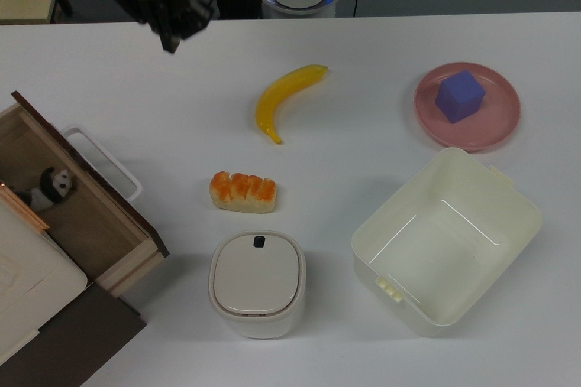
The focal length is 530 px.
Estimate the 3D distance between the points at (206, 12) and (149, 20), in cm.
7.1
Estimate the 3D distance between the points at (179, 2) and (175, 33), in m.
0.071
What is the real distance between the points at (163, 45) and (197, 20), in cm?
9.2
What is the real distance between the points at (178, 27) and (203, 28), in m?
0.056
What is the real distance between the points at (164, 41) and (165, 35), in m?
0.022
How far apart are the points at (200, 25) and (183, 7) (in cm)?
2.5
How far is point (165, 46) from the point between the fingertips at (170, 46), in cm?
1.4
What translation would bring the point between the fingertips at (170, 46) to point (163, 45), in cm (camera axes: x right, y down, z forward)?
-0.3, 0.4, -1.9
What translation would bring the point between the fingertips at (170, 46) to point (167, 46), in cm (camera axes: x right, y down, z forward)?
0.2, 0.6, -1.8
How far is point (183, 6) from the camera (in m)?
0.590
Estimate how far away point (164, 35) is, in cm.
65.1
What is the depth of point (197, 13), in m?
0.606
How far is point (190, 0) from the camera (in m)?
0.602
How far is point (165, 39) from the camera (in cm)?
66.4
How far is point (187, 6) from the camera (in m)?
0.592
